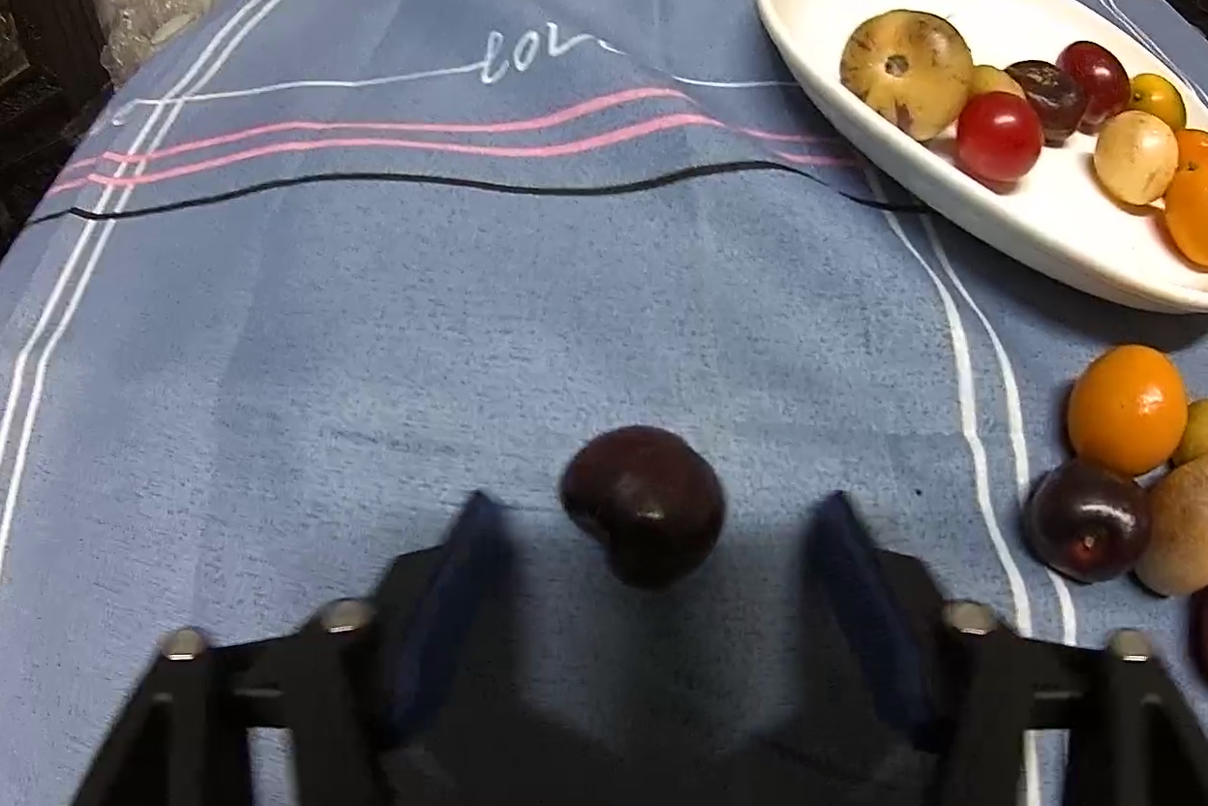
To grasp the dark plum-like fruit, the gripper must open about 3 cm.
